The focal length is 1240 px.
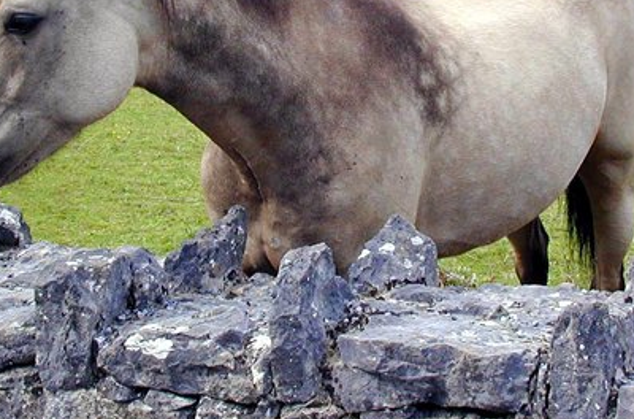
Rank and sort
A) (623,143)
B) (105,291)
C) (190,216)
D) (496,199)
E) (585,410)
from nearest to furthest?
(585,410) → (105,291) → (496,199) → (623,143) → (190,216)

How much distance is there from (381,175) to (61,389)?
4.55ft

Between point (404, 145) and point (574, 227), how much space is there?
2.15 meters

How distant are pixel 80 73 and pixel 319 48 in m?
0.75

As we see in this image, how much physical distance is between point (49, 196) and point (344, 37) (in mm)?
4611

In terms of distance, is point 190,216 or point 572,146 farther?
point 190,216

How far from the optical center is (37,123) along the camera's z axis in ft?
11.1

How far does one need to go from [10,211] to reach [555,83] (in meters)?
2.19

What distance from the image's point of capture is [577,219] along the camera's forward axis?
576 cm

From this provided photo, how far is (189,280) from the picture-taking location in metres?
3.03

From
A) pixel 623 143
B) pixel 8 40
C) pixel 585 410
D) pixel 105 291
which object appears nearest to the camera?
pixel 585 410

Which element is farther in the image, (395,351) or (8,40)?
(8,40)

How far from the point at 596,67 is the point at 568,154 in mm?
540

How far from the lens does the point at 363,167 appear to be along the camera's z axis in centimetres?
371

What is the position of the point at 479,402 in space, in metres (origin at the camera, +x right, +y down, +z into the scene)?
(0.31, 0.36, 2.35)

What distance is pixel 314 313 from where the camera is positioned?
2.51 meters

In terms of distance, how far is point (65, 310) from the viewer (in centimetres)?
267

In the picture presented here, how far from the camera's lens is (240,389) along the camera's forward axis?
8.31ft

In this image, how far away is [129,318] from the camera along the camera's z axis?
2797mm

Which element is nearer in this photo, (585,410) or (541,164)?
(585,410)

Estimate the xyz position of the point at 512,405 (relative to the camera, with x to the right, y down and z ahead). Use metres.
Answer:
(0.37, 0.37, 2.33)

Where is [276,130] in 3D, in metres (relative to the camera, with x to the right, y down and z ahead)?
(-0.12, -0.23, 3.65)

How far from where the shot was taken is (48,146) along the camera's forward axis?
136 inches
